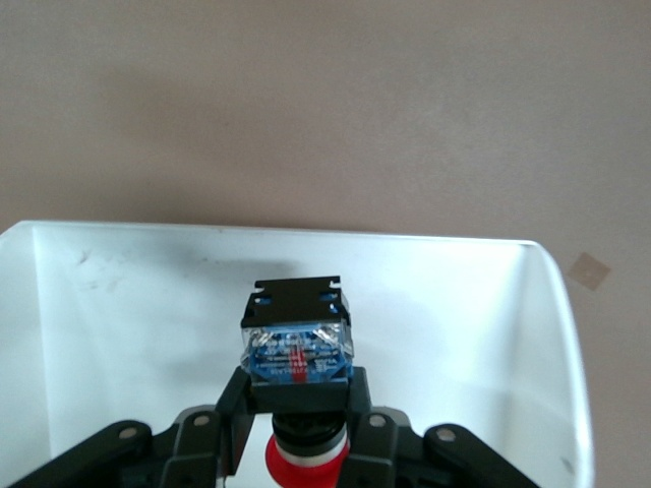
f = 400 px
How far is the point at (86, 33) from me, looking through this camera?
Estimated at 31.6cm.

Quick one: depth of the point at (140, 27)?
It's about 31.4cm away.

Estimate how far from the lens the button seen at (297, 347) is.
Depth: 13.3cm.

